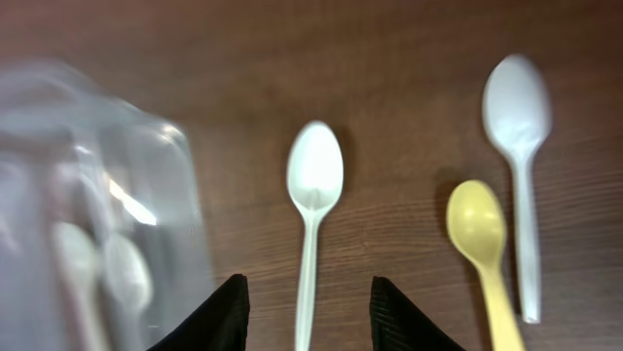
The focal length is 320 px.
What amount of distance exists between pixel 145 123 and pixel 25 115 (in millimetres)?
103

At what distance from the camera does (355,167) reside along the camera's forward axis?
217mm

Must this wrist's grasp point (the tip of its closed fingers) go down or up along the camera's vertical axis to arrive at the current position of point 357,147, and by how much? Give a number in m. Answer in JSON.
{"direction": "up", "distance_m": 0.053}

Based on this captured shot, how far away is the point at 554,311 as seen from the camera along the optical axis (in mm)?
203

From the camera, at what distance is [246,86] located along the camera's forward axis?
22.5 centimetres

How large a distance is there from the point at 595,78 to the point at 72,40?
0.367 m

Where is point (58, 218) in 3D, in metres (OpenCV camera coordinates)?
(-0.196, 0.035, 0.245)

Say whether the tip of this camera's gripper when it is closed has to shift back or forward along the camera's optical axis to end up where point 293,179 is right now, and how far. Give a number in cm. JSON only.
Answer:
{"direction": "forward", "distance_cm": 11.6}

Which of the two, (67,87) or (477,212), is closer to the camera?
(477,212)

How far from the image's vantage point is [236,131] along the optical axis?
22.7 centimetres

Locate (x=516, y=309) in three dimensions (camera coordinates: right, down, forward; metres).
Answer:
(0.137, 0.089, 0.206)

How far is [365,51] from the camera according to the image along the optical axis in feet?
0.701

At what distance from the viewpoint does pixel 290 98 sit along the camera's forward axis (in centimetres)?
22.1

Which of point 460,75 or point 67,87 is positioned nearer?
point 460,75

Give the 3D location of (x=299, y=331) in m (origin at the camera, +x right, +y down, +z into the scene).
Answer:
(-0.007, 0.113, 0.225)

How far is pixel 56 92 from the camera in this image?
24.3cm

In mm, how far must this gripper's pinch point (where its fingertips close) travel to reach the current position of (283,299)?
143

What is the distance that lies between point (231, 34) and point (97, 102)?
11.6cm

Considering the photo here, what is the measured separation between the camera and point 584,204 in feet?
0.653

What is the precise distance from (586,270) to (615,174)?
0.063 meters

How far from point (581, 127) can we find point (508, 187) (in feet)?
0.189

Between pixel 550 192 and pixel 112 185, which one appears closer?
pixel 550 192

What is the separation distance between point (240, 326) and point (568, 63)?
0.794 ft

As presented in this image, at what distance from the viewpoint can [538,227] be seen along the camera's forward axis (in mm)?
203

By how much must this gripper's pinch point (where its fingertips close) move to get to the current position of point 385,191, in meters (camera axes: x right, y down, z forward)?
(0.053, -0.023, 0.120)
